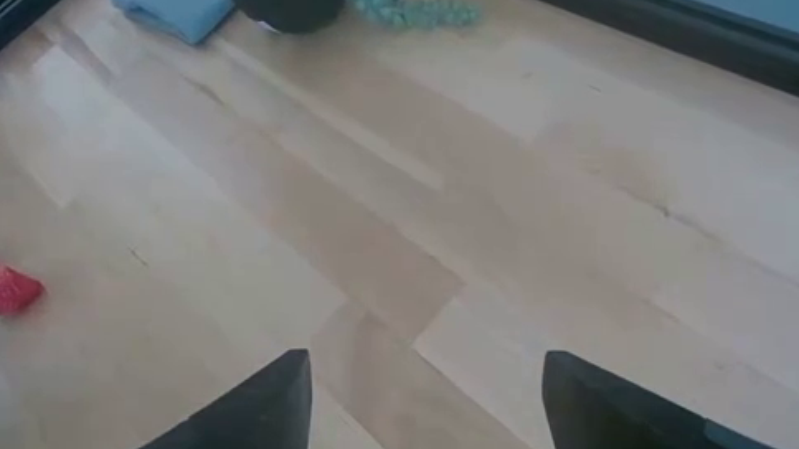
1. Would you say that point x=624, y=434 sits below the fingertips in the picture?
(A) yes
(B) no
A
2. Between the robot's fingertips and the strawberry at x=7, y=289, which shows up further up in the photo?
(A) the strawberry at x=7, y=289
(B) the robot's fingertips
A
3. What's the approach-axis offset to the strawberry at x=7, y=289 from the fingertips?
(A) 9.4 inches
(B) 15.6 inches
A
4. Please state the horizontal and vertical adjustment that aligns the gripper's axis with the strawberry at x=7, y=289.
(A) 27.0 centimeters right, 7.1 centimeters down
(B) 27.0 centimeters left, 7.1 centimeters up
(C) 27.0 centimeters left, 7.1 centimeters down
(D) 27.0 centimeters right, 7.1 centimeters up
C
